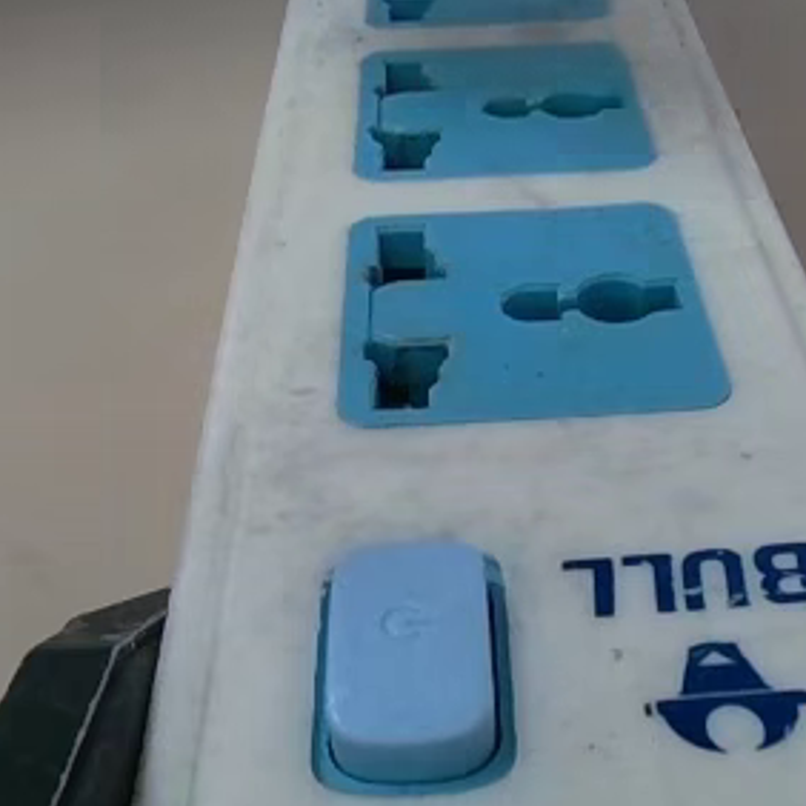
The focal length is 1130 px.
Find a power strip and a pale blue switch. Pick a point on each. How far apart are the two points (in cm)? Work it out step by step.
Power strip: at (584, 775), depth ≈ 6.7 cm
Pale blue switch: at (413, 664), depth ≈ 6.8 cm
Difference across the image ≈ 1.2 cm
Depth difference = 6.8 − 6.7 = 0.1 cm
Straight-line distance = √(difference across the image² + depth difference²) = √(1.2² + 0.1²) = 1.2 cm
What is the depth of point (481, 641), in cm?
7.0
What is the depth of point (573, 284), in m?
0.100
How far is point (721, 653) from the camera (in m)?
0.071
